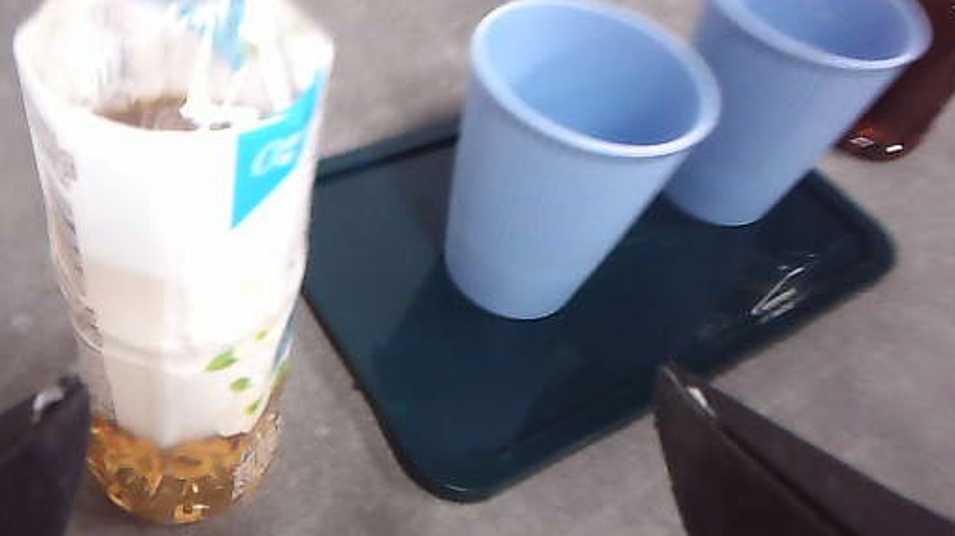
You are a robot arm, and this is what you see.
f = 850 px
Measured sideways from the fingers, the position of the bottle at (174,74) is 38 mm left.
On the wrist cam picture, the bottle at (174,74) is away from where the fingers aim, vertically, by 36 mm up.
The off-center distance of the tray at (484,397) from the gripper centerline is 40 mm right.
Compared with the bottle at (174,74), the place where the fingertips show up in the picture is lower.
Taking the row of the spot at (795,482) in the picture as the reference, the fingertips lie above it.
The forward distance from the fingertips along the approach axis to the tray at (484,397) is 167 mm.
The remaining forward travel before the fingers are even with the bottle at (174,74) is 50 mm.
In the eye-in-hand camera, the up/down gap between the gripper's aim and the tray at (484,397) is 113 mm down.
